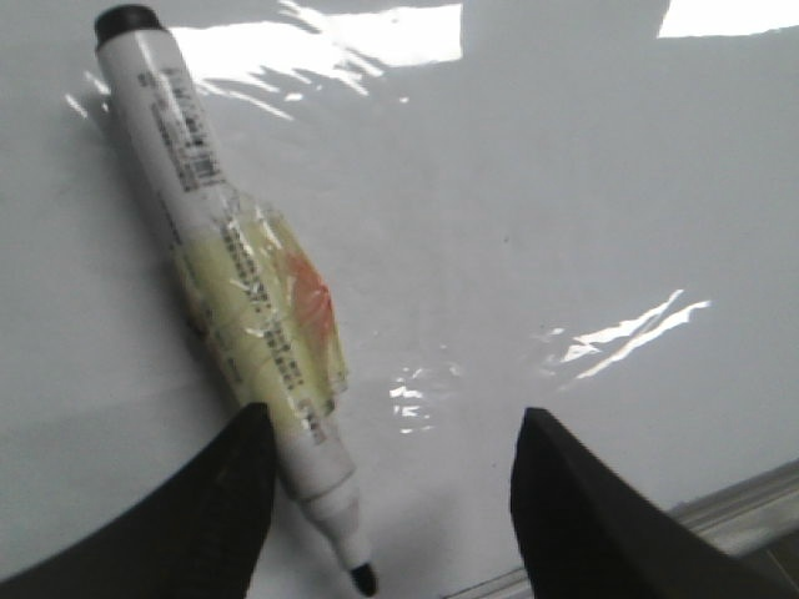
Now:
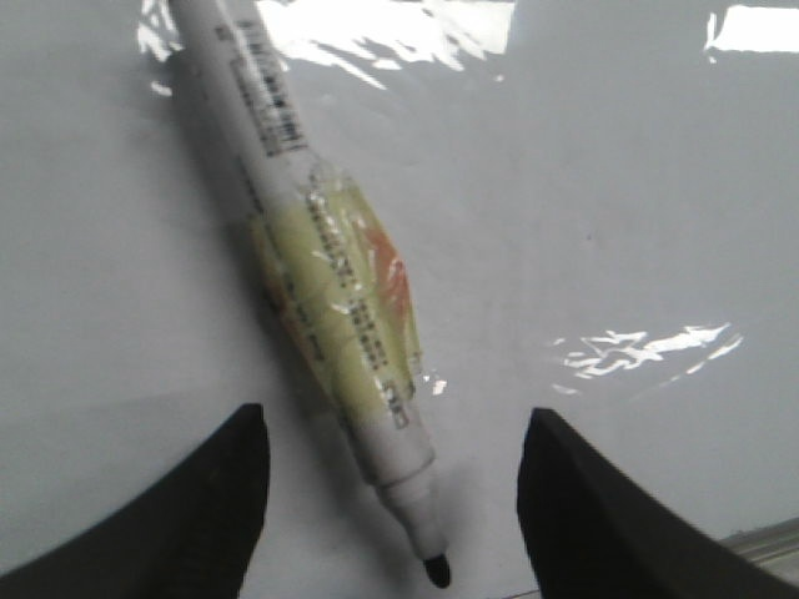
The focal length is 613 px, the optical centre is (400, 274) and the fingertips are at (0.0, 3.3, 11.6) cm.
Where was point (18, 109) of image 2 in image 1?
out of view
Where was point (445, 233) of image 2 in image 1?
[366, 251]
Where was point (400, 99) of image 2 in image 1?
[310, 128]
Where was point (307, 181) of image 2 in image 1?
[223, 213]
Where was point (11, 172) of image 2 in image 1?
out of view
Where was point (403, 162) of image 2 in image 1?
[320, 188]
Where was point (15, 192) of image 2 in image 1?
out of view
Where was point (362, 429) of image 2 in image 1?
[280, 447]
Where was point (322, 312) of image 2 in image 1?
[238, 336]
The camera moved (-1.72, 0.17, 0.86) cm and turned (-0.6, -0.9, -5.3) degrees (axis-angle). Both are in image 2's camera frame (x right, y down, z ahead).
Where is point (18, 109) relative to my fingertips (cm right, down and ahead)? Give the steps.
In image 1: out of view, so can't triangulate
Estimated depth ≈ 12.5 cm
Right of the camera = (x - centre x) × depth / focal length = (18 - 400) × 12.5 / 613 = -7.8 cm
Down from the camera = (y - centre y) × depth / focal length = (109 - 274) × 12.5 / 613 = -3.4 cm
From the fingertips = (right, down, depth) - fingertips = (-7.8, -3.4, 12.5) - (0.0, 3.3, 11.6) = (-7.8, -6.7, 0.9) cm
Between the fingers? no
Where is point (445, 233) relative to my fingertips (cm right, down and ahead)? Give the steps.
In image 1: (366, 251)
Lens distortion: small
Corrected for the turn = (366, 251) rotated by (0.6, 0.9, 5.3) degrees = (378, 242)
Shift in x = 378 - 445 = -67 px
Pixels from centre = 378 - 400 = -22 px
Depth = (focal length × move right - pixels from centre × move ahead) / shift = (613 × (-1.72) - (-22) × 0.86) / (-67) = (-1054.36 - (-18.92)) / (-67) = -1035.44 / (-67) = 15.5 cm
Right of the camera = (x - centre x) × depth / focal length = (445 - 400) × 15.5 / 613 = 1.1 cm
Down from the camera = (y - centre y) × depth / focal length = (233 - 274) × 15.5 / 613 = -1.0 cm
From the fingertips = (right, down, depth) - fingertips = (1.1, -1.0, 15.5) - (0.0, 3.3, 11.6) = (1.1, -4.3, 3.9) cm
Between the fingers? no
